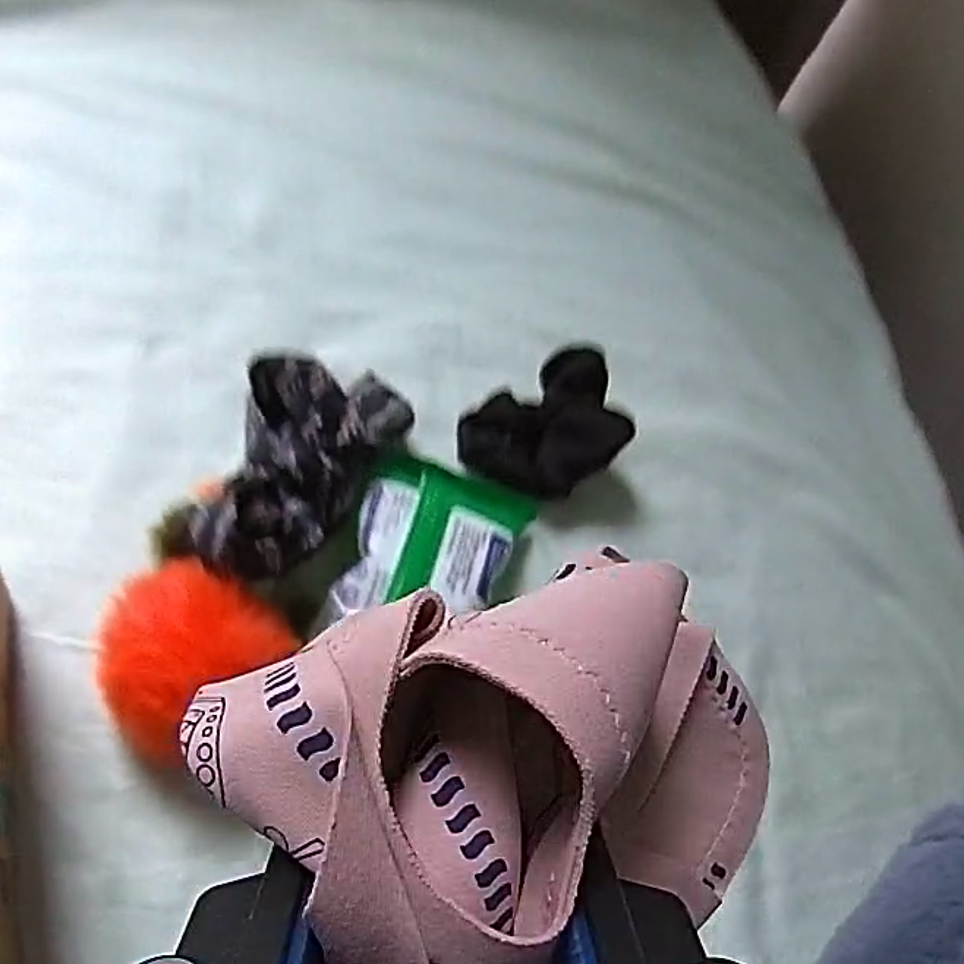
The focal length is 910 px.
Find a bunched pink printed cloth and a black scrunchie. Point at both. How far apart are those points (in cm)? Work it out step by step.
Bunched pink printed cloth: pixel (517, 805), depth ~ 10.6 cm
Black scrunchie: pixel (547, 431), depth ~ 38.1 cm
Offset across the image ~ 10.1 cm
Depth offset = 38.1 - 10.6 = 27.5 cm
Total distance = sqrt(offset across the image**2 + depth offset**2) = sqrt(10.1**2 + 27.5**2) = 29.3 cm
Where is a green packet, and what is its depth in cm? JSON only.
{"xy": [444, 541], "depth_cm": 34.7}
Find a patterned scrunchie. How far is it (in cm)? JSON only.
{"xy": [298, 475], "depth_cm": 32.4}
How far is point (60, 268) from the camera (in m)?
0.379
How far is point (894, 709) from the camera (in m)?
0.402
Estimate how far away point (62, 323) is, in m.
0.371
